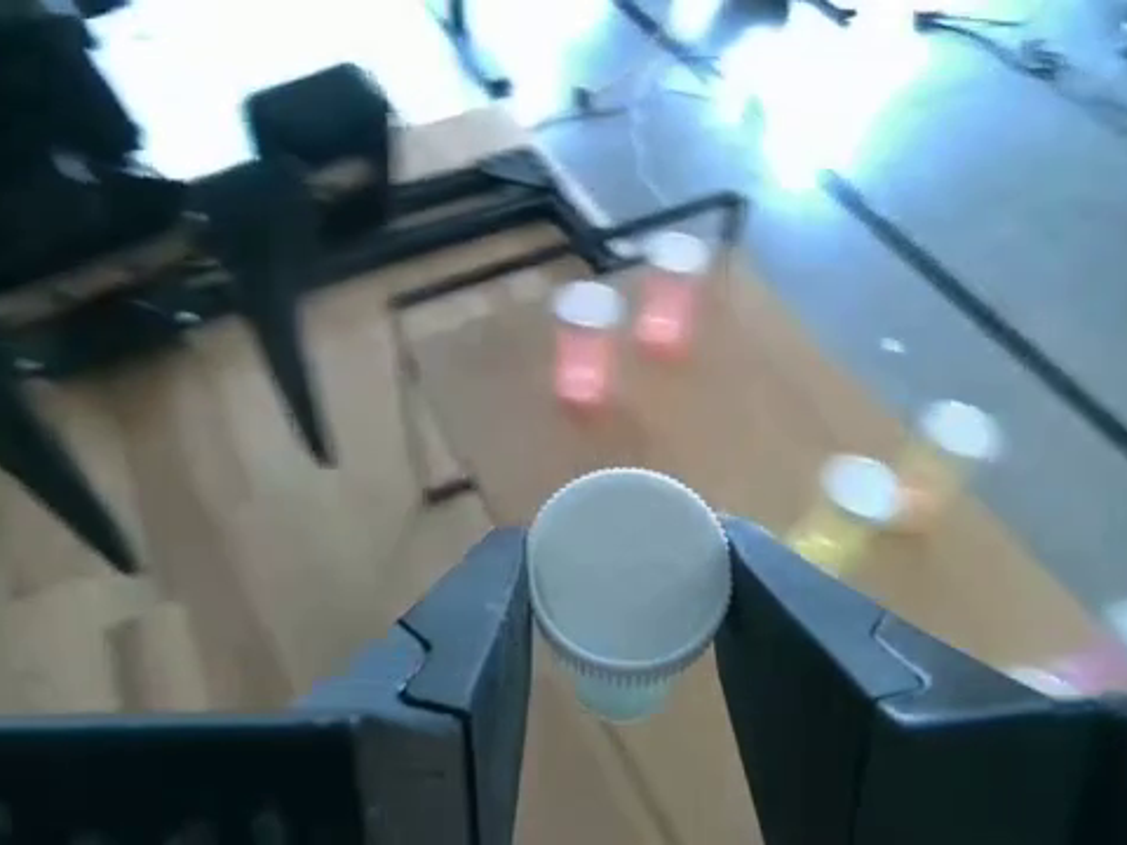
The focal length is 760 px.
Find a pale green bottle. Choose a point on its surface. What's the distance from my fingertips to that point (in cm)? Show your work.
Where the fingertips would meet: at (626, 551), depth ~ 10.9 cm
Pale green bottle: at (625, 585), depth ~ 9.3 cm
Ahead = object depth - fingertip depth = 9.3 - 10.9 = -1.6 cm
Right of the fingertips ~ -0.2 cm
Down from the fingertips ~ 0.2 cm
Distance = sqrt(ahead**2 + right**2 + down**2) = sqrt((-1.6)**2 + (-0.2)**2 + 0.2**2) = 1.6 cm
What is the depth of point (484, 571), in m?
0.086
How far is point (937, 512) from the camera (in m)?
0.334
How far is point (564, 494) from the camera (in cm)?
9.9
